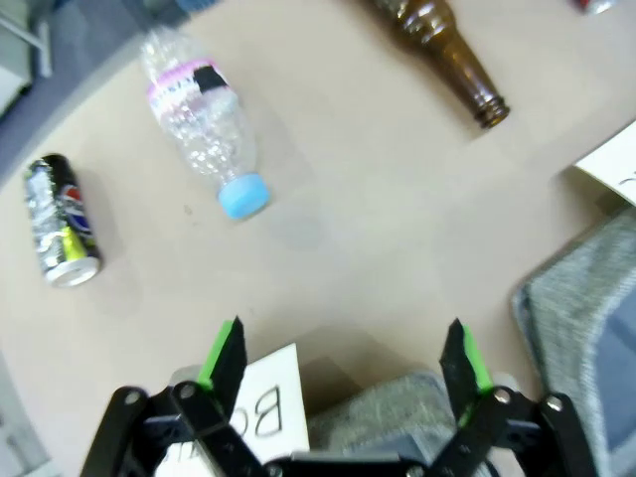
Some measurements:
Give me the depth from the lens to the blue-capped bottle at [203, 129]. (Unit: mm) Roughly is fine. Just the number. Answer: 224
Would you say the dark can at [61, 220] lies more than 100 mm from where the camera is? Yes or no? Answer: Yes.
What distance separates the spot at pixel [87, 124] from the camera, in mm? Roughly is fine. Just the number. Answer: 294
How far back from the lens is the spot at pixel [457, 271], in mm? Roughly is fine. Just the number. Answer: 237
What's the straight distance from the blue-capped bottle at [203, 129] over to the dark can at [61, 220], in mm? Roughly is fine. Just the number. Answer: 147
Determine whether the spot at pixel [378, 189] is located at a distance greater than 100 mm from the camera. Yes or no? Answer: Yes.
